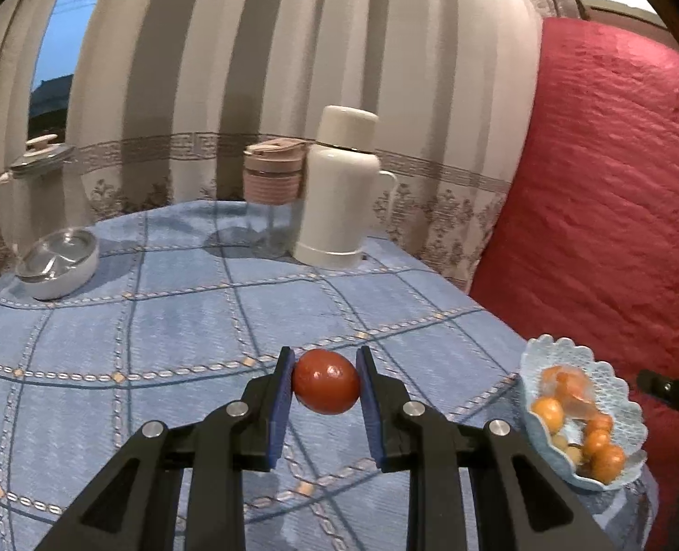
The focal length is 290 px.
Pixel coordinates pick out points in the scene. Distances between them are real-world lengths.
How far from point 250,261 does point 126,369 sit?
0.824 feet

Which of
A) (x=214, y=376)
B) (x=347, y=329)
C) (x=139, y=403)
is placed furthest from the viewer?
(x=347, y=329)

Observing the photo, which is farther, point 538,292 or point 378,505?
point 538,292

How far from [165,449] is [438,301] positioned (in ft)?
1.33

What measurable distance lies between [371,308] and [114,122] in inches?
22.03

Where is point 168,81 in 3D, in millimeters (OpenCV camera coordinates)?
(-312, -369, 367)

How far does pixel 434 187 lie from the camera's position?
79.0cm

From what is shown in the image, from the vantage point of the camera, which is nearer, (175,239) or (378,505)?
(378,505)

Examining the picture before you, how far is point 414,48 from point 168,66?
1.833ft

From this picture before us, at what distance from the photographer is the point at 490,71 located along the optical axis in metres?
0.67

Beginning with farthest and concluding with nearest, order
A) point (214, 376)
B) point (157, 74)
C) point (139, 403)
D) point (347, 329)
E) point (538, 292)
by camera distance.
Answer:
point (538, 292) > point (157, 74) > point (347, 329) > point (214, 376) > point (139, 403)

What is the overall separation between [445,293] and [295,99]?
45.6 cm

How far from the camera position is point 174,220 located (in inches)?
16.72

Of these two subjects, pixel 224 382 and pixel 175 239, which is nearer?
pixel 224 382

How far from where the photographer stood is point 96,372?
0.585 ft

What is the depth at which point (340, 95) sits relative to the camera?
1.690 feet

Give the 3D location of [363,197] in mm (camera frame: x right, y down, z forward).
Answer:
(36, -117, 412)

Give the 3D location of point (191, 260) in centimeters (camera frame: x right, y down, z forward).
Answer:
(-21.7, -2.4, 38.0)

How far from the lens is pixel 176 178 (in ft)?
1.39

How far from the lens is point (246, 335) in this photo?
0.896 feet

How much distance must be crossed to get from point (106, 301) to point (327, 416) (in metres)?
0.29

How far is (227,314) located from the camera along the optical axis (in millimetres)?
292

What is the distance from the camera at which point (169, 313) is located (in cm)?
27.4
